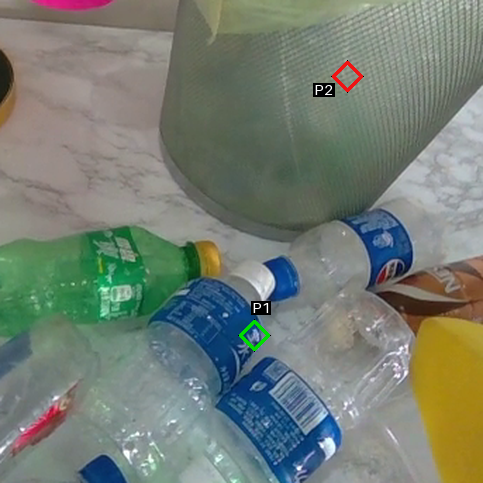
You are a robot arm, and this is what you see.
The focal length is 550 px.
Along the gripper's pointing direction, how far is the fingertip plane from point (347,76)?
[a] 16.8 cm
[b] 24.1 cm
b
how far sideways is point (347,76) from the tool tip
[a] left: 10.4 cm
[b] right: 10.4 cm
b
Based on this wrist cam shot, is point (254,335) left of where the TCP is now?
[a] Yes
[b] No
b
